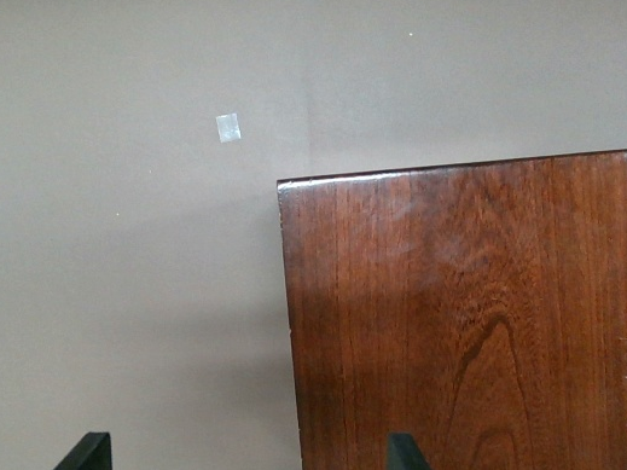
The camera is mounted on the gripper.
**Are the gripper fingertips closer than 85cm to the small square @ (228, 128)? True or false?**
True

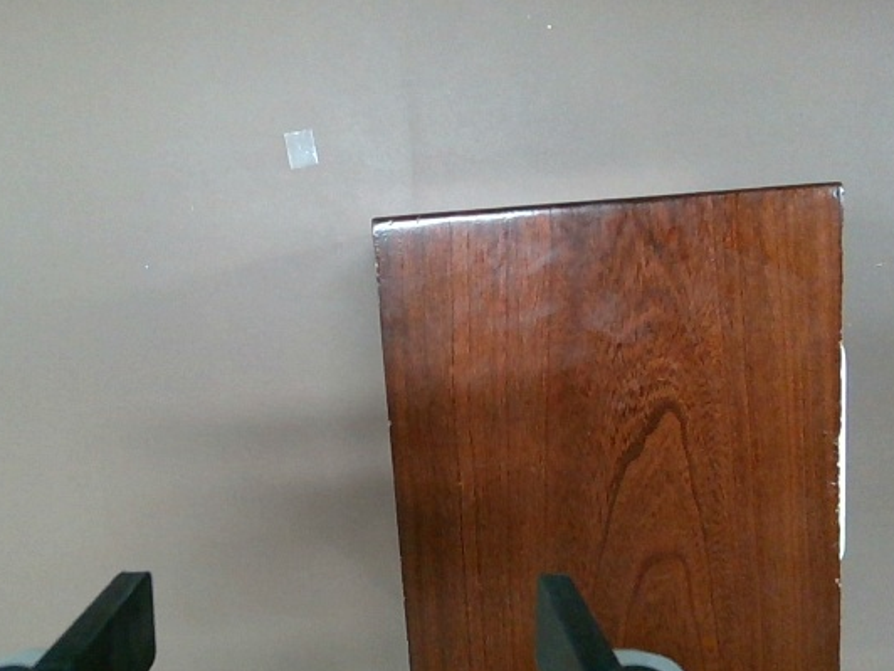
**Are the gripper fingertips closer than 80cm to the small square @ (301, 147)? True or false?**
True

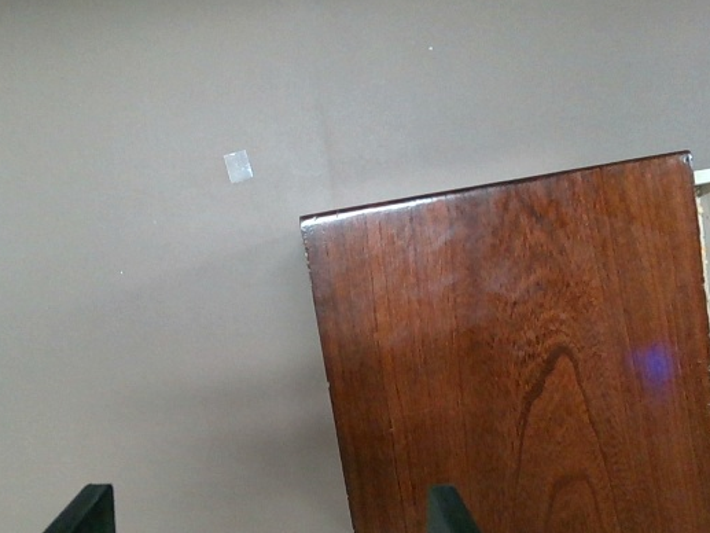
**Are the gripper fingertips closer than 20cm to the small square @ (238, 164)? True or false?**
False

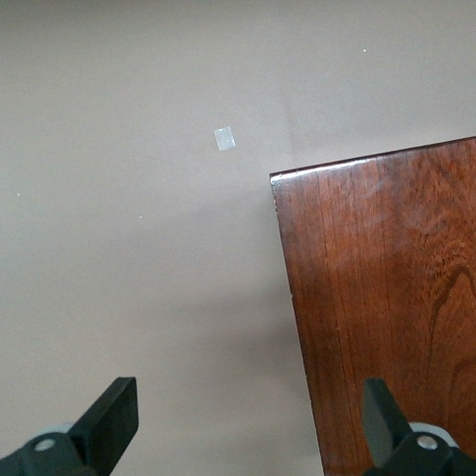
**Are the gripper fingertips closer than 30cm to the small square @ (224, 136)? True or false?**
False

